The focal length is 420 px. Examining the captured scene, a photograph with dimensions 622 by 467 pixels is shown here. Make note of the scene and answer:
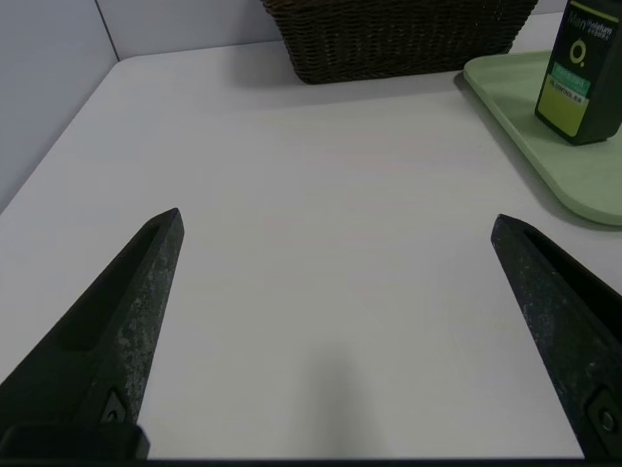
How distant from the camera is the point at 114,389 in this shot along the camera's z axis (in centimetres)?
7.5

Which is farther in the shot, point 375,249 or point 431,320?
point 375,249

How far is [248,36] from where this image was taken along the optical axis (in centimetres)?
58.7

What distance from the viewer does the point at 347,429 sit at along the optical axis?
19.2 centimetres

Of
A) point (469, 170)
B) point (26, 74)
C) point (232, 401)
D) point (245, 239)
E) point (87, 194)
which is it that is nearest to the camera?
point (232, 401)

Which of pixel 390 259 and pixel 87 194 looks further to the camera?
pixel 87 194

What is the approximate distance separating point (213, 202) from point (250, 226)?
4.5 cm

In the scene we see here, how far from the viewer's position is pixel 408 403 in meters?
0.20

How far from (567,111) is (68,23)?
52.5cm

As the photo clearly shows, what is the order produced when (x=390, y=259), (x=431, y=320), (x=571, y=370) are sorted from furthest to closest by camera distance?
(x=390, y=259) → (x=431, y=320) → (x=571, y=370)

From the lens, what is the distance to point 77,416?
0.06 meters

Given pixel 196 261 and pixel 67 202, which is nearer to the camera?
pixel 196 261

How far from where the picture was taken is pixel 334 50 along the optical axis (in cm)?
43.0

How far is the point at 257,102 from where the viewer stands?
17.73 inches

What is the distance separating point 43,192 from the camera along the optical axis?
0.36 metres

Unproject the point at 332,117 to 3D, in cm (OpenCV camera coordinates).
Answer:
(2.1, -11.3, 41.0)

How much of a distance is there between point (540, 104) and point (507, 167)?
0.09m

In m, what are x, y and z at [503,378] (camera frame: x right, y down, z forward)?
(0.093, 0.071, 0.203)

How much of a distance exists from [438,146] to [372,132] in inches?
2.40

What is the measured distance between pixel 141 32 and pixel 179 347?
0.51 m

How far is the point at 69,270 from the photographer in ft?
0.94

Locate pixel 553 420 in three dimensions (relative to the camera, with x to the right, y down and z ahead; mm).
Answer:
(109, 84, 187)

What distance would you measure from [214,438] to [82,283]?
0.15 m
